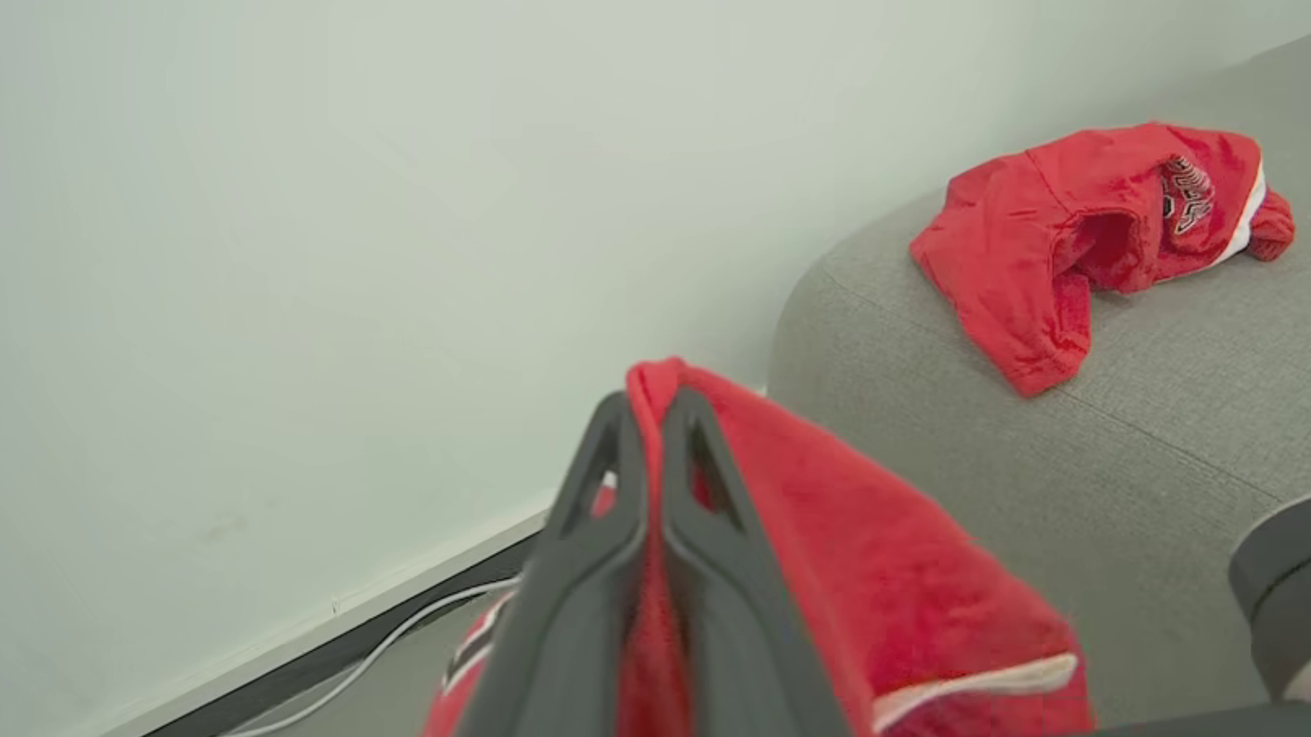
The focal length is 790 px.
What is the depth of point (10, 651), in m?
0.527
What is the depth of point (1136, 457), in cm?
40.8
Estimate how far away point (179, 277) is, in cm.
49.4
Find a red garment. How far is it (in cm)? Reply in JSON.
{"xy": [1121, 207], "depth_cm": 41.9}
